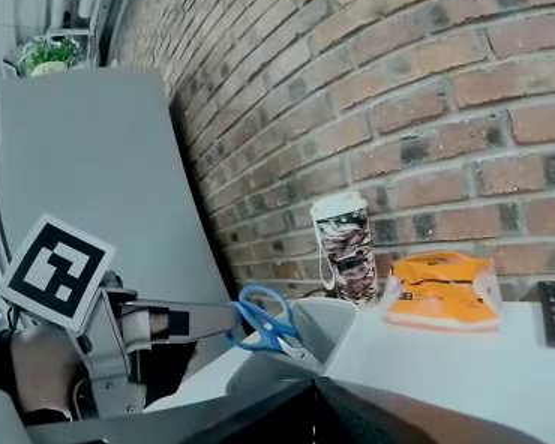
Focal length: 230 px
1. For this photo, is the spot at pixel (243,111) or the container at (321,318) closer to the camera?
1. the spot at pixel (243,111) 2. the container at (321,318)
2.
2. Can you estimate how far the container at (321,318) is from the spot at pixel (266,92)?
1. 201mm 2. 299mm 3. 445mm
3.
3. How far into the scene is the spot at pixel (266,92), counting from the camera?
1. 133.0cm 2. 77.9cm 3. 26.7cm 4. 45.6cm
4.
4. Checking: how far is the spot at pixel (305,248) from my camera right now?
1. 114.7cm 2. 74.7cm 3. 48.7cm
3.
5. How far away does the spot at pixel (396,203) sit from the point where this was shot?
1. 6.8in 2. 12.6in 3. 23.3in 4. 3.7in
2.
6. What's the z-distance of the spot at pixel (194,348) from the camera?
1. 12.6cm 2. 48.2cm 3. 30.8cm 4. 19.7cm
4.
